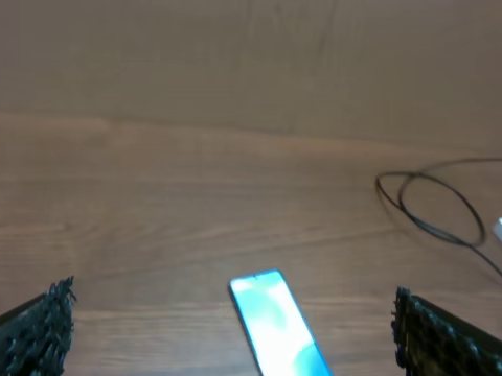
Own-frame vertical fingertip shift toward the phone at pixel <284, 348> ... down
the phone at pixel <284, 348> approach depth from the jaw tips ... 0.20 m
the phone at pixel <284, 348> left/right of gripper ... right
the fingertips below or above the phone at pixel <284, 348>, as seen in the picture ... above
